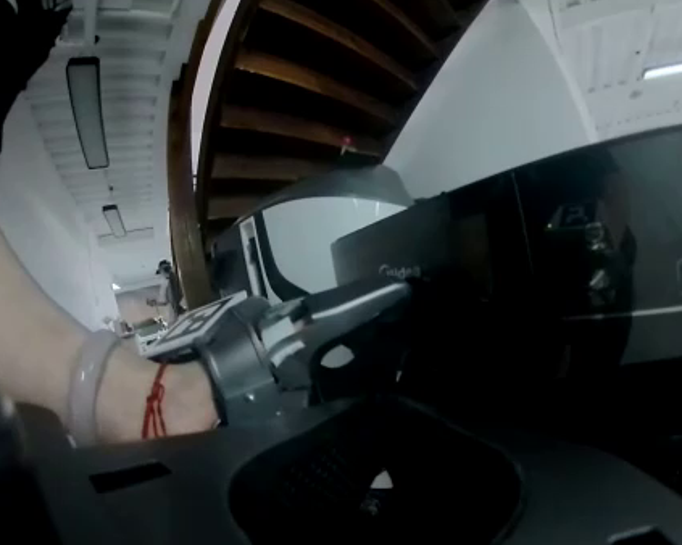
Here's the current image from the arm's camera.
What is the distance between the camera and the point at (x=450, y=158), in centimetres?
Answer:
144.3 centimetres.
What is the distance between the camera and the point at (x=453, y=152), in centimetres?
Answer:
141.7 centimetres.
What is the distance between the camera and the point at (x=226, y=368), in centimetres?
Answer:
12.7 centimetres.
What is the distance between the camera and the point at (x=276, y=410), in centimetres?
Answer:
13.2 centimetres.
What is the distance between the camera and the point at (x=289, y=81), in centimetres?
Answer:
103.3 centimetres.
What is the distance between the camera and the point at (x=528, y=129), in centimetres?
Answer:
106.8 centimetres.
